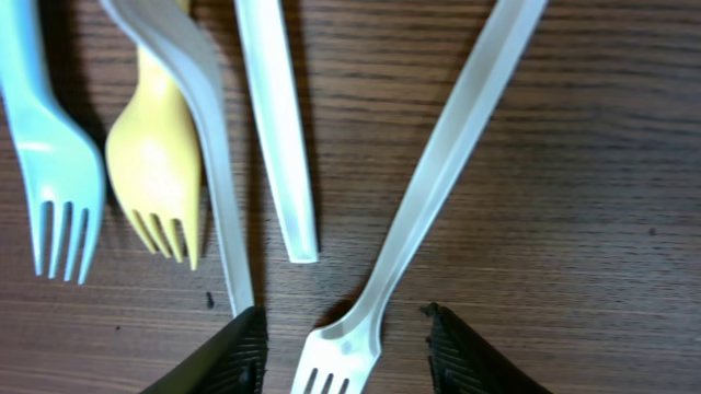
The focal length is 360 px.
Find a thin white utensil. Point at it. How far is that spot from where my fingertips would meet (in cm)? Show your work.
Where the fingertips would meet: at (347, 323), depth ≈ 9.5 cm
Thin white utensil: at (290, 175), depth ≈ 9.8 cm
Forward = object depth - fingertip depth = 9.8 - 9.5 = 0.3 cm
Right of the fingertips ≈ -1.5 cm
Down from the fingertips ≈ -4.0 cm
Distance = √(forward² + right² + down²) = √(0.3² + (-1.5)² + (-4.0)²) = 4.3 cm
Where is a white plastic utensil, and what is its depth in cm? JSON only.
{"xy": [342, 350], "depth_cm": 12.6}
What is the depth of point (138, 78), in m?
0.096
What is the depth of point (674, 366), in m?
0.119
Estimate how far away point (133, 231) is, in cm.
11.8
